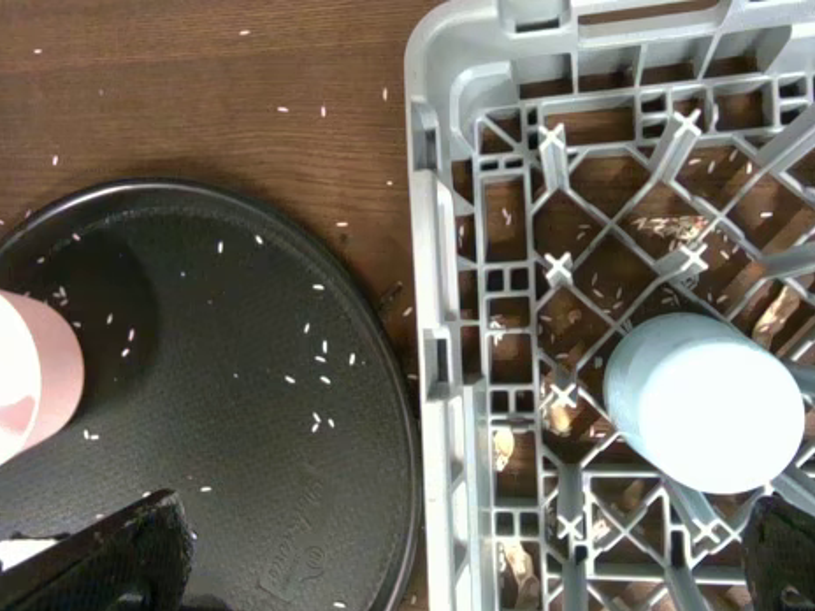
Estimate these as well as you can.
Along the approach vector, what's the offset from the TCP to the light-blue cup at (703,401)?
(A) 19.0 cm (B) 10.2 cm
B
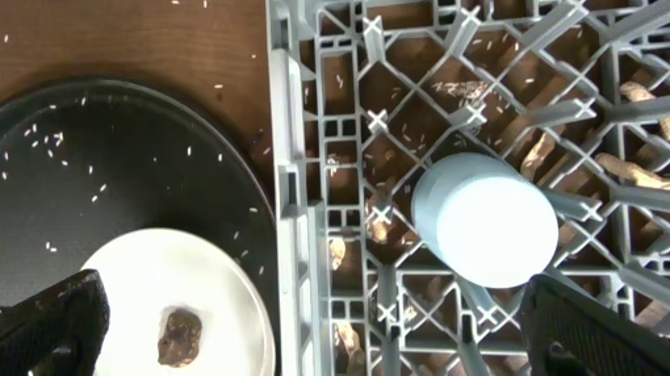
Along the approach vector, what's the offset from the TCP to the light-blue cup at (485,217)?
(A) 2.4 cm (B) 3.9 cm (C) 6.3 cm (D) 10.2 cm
D
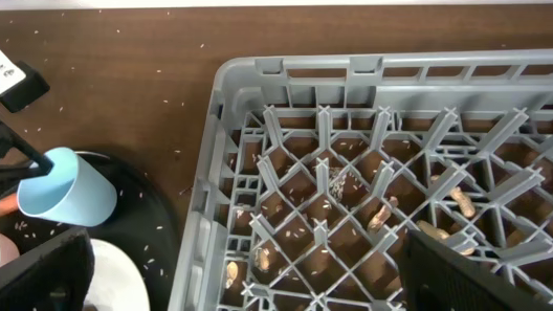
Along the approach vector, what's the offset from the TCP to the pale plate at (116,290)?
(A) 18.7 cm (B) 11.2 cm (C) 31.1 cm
A
